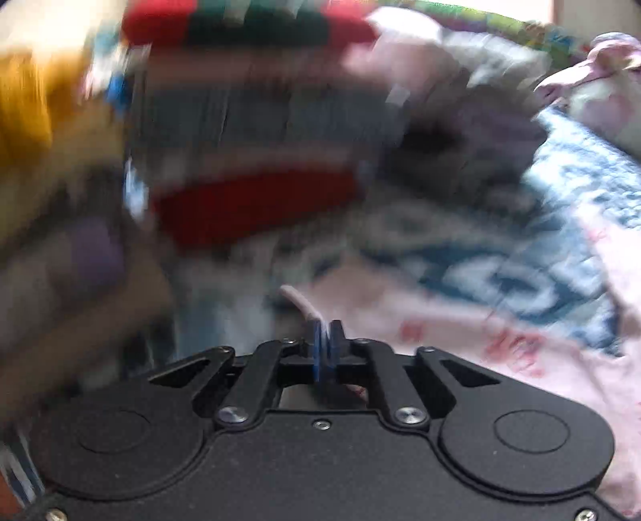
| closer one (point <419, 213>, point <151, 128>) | point <151, 128> |
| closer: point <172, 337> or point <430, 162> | point <172, 337> |
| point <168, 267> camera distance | 226 millimeters |
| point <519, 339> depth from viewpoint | 163 millimeters |
